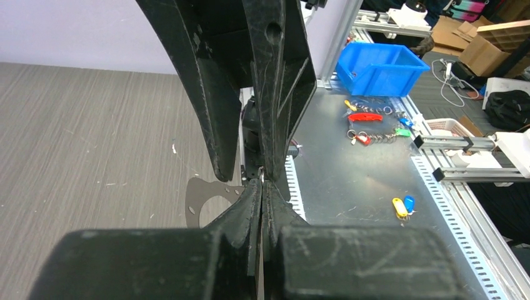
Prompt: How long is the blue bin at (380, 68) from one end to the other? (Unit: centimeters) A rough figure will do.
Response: 26 centimeters

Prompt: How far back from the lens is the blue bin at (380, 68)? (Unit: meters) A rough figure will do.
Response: 0.79 meters

